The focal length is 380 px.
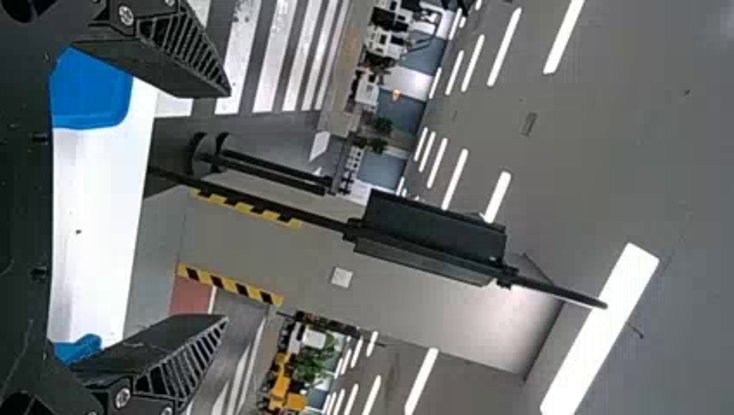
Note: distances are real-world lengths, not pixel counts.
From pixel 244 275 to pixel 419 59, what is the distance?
9.856 metres

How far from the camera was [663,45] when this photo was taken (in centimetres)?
240.1

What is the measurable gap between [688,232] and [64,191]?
7.696 feet

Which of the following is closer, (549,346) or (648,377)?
(648,377)

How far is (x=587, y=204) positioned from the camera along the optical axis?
2.676 meters

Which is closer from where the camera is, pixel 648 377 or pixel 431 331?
pixel 648 377

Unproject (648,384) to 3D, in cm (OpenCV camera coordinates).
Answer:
(132.3, 84.5, 174.7)

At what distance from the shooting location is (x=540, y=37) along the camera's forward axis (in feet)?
15.556

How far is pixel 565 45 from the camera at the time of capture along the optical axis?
3901mm

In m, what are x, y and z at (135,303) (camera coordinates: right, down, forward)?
(-1.408, 0.594, 2.258)

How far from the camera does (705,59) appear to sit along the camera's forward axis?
2.024 m

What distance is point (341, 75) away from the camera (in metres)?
6.856

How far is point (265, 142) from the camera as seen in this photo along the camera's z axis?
3.867 m

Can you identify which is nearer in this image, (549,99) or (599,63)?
(599,63)

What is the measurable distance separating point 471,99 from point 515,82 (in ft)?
7.921

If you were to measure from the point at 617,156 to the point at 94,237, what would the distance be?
113.79 inches

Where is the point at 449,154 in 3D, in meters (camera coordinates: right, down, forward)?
(1.704, -1.073, 7.822)

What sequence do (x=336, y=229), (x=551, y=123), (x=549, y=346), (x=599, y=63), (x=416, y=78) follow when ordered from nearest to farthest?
(x=336, y=229) < (x=549, y=346) < (x=599, y=63) < (x=551, y=123) < (x=416, y=78)

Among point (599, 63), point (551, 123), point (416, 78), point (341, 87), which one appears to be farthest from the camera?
point (416, 78)

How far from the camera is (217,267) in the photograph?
8.587 feet

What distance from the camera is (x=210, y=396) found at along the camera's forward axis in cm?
451.8

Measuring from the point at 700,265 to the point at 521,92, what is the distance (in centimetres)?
360.0

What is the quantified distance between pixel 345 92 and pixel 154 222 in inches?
219.36
